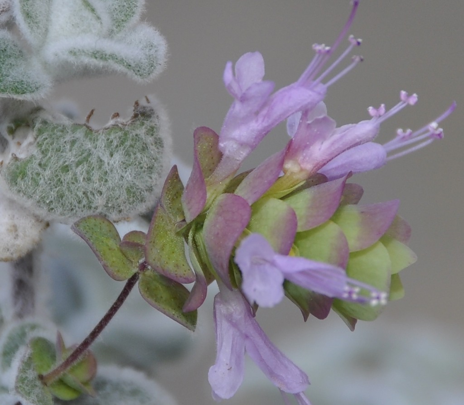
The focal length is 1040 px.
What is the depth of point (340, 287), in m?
0.074
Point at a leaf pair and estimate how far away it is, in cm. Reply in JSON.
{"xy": [136, 261], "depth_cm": 8.2}
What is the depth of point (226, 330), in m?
0.080
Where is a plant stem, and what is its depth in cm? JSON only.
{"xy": [92, 334], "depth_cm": 8.4}
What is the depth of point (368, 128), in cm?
8.2
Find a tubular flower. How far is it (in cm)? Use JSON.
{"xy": [250, 342], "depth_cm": 8.1}
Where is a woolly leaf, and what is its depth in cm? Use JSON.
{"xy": [93, 166], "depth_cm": 8.8}
